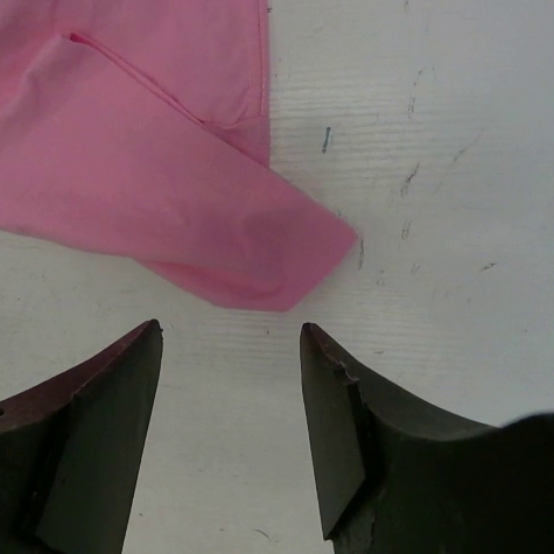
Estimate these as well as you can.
### The pink sleeve at <97, 163> would linger in the frame longest under a pan in which direction, left or right? Answer in JSON.
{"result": "left"}

### Which thirds line would the pink cloth at <97, 123> have to cross the centre of the frame to reach: right or left? Answer in JSON.
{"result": "right"}

### Suppose a check flags an error unless the pink sleeve at <97, 163> sits left of the gripper from the camera's view. Would the check pass? Answer in JSON.
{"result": "yes"}

